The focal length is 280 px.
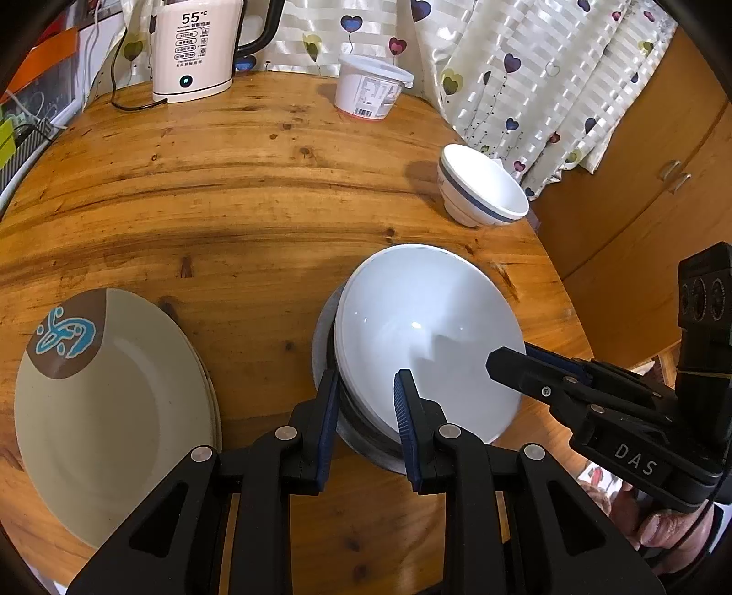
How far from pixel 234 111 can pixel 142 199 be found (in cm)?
19.7

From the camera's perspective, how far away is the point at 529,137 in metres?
0.68

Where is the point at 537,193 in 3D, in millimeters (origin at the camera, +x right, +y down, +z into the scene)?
(615, -401, 801)

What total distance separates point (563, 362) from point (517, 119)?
0.91m

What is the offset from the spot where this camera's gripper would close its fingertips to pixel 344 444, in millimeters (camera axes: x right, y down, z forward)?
(-11, 47, 22)

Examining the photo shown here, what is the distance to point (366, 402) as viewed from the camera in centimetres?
11.2

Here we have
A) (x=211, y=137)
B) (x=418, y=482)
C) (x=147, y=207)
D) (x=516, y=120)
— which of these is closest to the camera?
(x=418, y=482)

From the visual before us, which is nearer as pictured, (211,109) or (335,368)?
(335,368)

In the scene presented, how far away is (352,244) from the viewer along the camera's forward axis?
8.94 inches

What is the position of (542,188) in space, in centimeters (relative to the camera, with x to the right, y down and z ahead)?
(62.7, -41.4, 77.8)

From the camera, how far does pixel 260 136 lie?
0.27 meters

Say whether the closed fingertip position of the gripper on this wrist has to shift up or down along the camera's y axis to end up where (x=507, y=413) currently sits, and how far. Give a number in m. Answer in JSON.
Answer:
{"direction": "down", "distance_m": 0.022}

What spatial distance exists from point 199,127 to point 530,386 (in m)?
0.41

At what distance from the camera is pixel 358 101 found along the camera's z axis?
0.33 meters

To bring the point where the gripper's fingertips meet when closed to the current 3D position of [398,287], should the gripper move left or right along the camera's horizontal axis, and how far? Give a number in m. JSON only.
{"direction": "right", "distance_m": 0.020}

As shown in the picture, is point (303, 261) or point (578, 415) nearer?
point (578, 415)

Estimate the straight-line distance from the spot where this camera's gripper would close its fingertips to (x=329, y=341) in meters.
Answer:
0.03

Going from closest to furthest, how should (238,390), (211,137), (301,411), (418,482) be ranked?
1. (418,482)
2. (301,411)
3. (238,390)
4. (211,137)

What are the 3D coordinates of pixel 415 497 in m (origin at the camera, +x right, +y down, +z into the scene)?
(0.033, 0.121, 0.147)

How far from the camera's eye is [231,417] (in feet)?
0.46

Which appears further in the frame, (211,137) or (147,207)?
(211,137)

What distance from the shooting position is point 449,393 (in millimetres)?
157

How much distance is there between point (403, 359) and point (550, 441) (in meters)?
0.18

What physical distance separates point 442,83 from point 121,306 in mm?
790

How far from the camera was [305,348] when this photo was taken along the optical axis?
17.4 cm

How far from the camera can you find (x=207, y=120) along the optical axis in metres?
0.26

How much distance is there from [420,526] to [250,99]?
52.7cm
